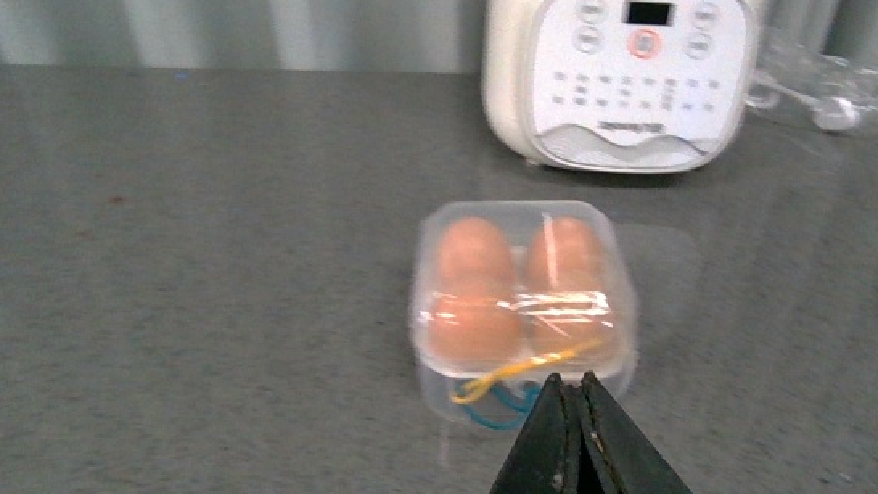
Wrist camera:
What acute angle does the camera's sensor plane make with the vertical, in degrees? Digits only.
33
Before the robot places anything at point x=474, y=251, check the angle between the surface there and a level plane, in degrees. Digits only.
12
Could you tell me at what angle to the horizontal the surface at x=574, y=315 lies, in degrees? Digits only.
39
